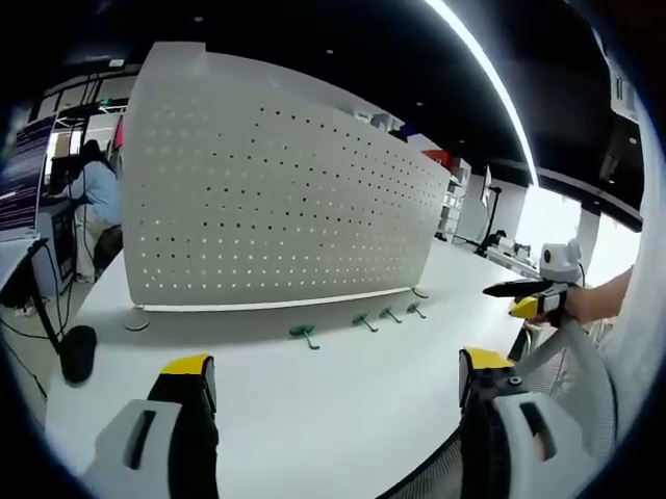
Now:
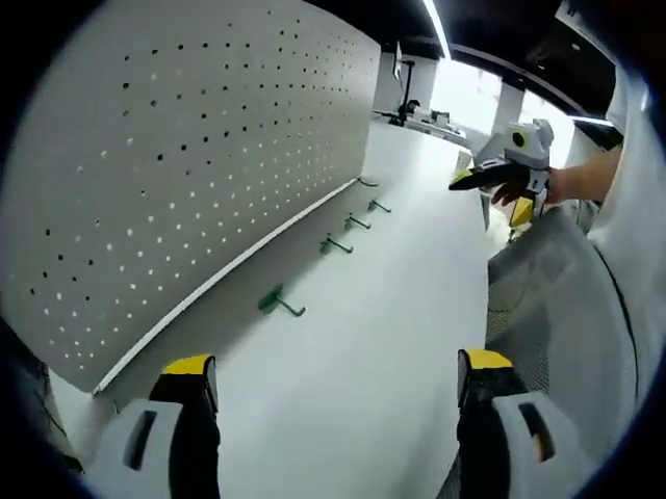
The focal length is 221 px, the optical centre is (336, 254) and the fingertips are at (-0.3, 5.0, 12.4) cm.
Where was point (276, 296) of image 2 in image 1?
[305, 331]
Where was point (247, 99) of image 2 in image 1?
[317, 194]
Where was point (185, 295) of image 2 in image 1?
[236, 302]
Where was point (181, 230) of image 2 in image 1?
[251, 260]
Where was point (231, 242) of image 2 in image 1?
[281, 289]
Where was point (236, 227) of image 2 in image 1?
[289, 280]
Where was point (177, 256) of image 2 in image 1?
[240, 274]
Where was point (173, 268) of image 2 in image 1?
[233, 280]
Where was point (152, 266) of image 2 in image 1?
[222, 269]
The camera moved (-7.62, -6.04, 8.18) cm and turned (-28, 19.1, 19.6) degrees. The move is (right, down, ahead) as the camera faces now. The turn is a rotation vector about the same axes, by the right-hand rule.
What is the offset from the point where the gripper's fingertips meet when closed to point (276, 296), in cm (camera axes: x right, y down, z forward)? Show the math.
In image 1: (305, 331)
Lens distortion: too large to triangulate
Depth by eye ≈ 25.8 cm
Right of the camera ≈ -7.2 cm
Down from the camera ≈ 5.1 cm
From the fingertips = (right, down, depth) - fingertips = (-7.2, 5.1, 25.8) - (-0.3, 5.0, 12.4) = (-6.9, 0.1, 13.4) cm
Would the fingertips close on that exact spot? no
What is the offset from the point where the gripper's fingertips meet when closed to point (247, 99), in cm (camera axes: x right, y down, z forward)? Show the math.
In image 1: (317, 194)
Lens distortion: too large to triangulate
Depth by eye ≈ 18.4 cm
Right of the camera ≈ -9.8 cm
Down from the camera ≈ -17.1 cm
From the fingertips = (right, down, depth) - fingertips = (-9.8, -17.1, 18.4) - (-0.3, 5.0, 12.4) = (-9.5, -22.1, 6.0) cm
Would the fingertips close on that exact spot? no
